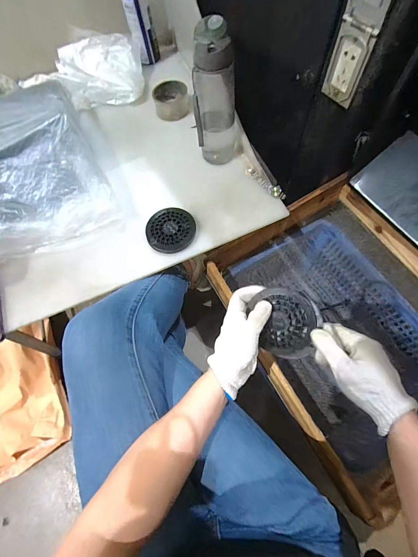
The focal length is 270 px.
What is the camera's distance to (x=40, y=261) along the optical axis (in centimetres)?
52.7

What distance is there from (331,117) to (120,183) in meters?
0.456

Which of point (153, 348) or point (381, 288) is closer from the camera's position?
point (153, 348)

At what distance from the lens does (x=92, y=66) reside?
0.698 m

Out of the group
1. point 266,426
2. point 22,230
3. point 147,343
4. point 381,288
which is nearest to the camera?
point 147,343

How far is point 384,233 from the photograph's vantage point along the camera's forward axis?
2.174ft

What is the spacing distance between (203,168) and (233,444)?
0.533m

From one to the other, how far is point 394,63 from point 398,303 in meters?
0.464

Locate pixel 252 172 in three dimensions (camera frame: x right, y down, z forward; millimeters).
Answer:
(94, -229, 587)

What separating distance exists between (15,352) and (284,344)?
0.742 meters

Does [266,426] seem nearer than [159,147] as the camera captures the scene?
No

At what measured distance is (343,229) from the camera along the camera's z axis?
0.686m

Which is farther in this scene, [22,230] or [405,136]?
[405,136]

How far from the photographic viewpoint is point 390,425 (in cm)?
30.4

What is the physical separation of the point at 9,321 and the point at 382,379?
1.894 ft

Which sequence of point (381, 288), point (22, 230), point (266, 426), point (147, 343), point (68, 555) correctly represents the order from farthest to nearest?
point (266, 426)
point (381, 288)
point (22, 230)
point (147, 343)
point (68, 555)

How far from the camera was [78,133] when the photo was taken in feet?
1.807

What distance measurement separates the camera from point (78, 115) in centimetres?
68.0

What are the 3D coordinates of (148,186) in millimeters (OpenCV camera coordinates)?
(-131, -199, 587)

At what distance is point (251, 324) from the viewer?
382 mm

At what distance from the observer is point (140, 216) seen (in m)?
0.553

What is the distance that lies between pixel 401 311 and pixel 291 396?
351 mm

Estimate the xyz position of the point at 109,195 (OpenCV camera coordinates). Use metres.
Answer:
(-0.188, -0.158, 0.515)
